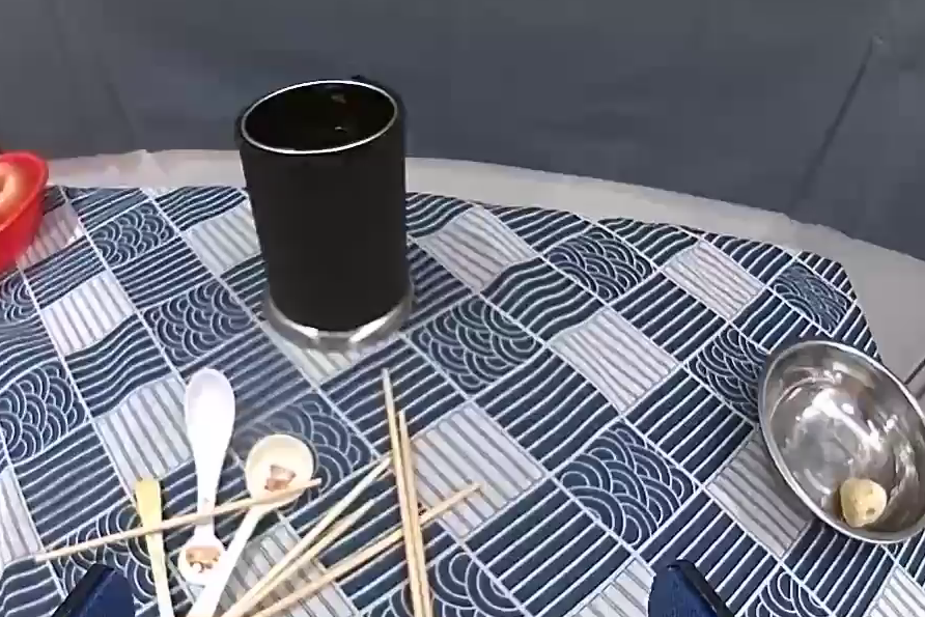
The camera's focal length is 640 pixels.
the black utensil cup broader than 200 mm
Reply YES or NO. NO
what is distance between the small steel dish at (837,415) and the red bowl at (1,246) 720 mm
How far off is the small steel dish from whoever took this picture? 387 mm
